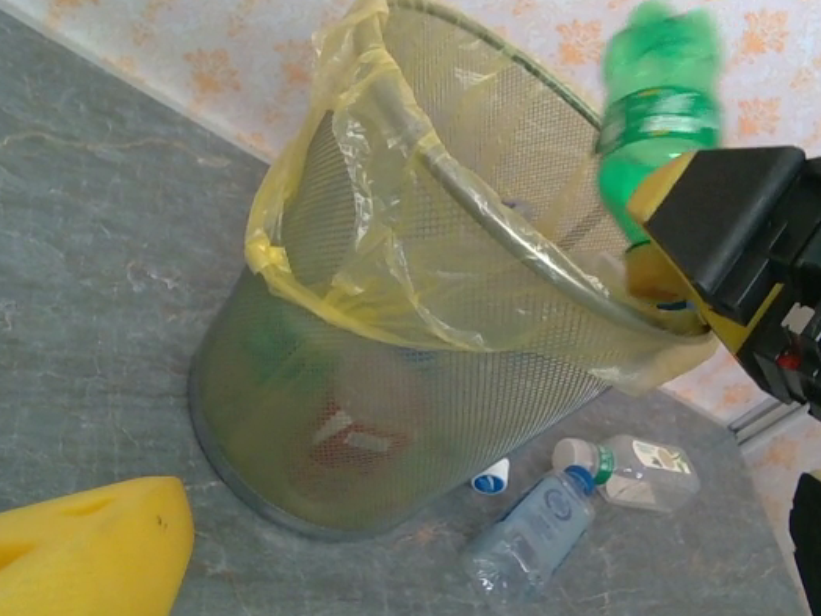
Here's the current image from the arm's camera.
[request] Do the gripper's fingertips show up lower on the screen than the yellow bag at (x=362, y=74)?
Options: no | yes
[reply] yes
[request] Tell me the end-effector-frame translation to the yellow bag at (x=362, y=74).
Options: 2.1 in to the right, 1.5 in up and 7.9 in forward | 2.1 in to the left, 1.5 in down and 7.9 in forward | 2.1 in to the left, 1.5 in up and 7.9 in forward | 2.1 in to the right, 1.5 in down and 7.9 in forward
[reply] 2.1 in to the left, 1.5 in up and 7.9 in forward
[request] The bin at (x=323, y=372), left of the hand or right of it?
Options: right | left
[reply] left
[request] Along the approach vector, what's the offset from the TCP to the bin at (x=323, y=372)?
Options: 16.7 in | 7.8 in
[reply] 7.8 in
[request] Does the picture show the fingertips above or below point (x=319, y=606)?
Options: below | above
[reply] above
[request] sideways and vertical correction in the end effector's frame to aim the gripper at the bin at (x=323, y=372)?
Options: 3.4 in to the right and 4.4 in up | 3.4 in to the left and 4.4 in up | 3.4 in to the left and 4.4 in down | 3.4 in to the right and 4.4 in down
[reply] 3.4 in to the left and 4.4 in down
